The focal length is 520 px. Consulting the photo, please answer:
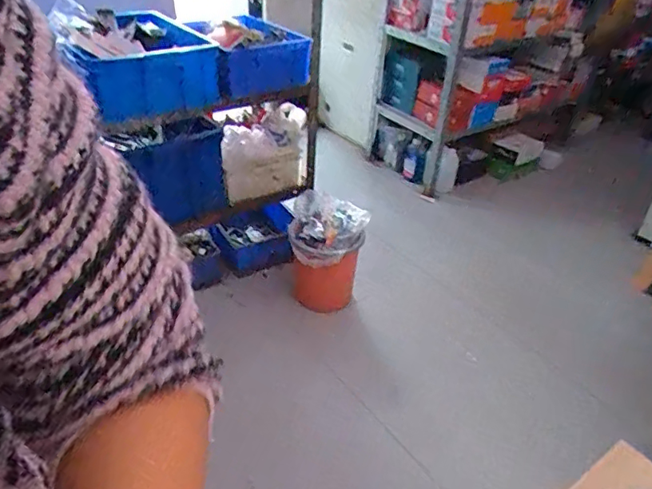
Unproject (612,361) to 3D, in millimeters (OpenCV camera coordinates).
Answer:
(957, 391, 1723)

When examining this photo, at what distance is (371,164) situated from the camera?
9.026 feet

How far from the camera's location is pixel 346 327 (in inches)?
69.44

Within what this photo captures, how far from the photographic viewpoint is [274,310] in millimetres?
1886

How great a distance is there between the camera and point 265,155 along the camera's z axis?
66.89 inches

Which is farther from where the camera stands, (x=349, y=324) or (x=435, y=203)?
(x=435, y=203)

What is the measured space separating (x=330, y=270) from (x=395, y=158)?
3.638 ft

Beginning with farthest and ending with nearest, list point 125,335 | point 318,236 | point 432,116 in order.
point 432,116 > point 318,236 > point 125,335

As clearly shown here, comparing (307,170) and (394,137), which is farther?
(394,137)

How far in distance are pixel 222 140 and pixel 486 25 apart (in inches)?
57.31

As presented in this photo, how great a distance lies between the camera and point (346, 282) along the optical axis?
1.705 metres

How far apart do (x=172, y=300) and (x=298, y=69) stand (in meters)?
1.389

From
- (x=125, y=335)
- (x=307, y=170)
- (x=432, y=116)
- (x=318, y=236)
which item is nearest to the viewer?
(x=125, y=335)

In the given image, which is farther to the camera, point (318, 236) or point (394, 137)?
point (394, 137)

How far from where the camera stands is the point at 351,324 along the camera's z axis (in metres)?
1.763

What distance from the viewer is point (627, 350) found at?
1673 millimetres

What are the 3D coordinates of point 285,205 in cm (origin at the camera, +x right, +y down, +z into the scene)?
(-14.0, -13.5, 179.4)

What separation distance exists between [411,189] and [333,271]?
1045 millimetres

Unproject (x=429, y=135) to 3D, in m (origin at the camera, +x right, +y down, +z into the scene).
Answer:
(0.468, -0.494, 2.334)

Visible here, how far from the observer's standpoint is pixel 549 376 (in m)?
1.966

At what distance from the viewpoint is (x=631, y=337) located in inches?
66.85

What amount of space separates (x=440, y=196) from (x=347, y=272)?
0.978 m

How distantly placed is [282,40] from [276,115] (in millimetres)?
270
